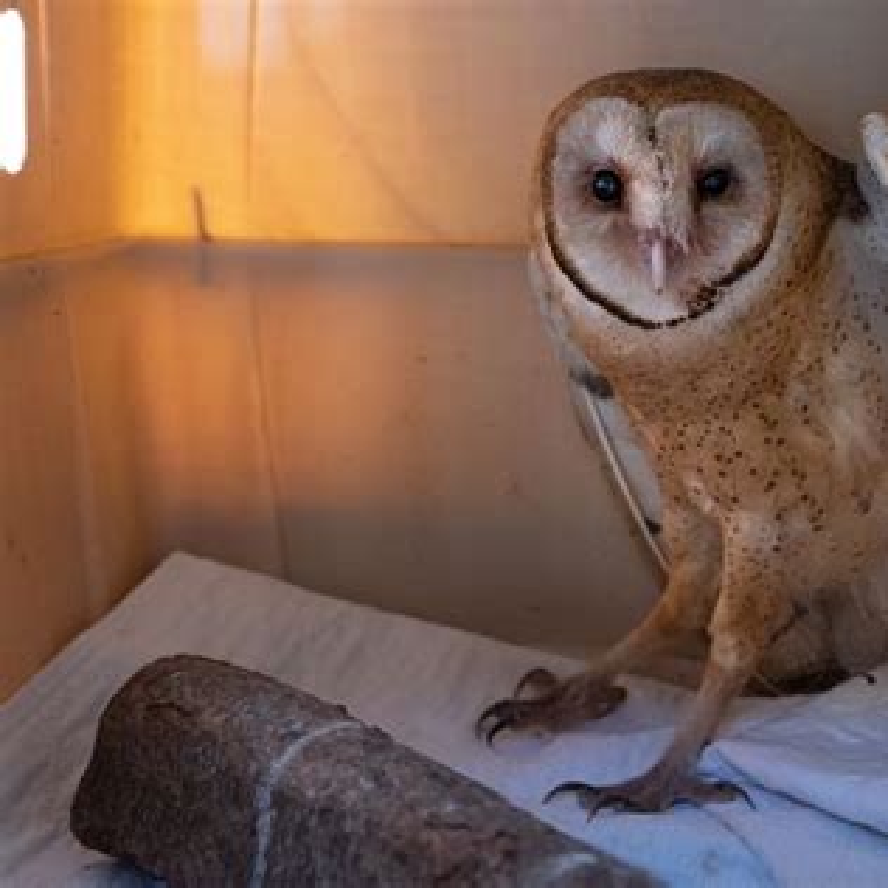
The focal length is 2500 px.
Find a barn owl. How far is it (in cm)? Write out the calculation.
Position in the image: (793, 403)
Edges: (703, 71), (855, 667)
Size in the image = √((855 - 703)² + (667 - 71)²) = 615 px
Physical size ≈ 25.0 cm
Distance = focal length · physical size / size in the image = 2500 · 25.0 / 615 = 101.6 cm
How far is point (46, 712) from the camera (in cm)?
103.8
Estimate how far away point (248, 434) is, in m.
1.212
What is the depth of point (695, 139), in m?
0.985
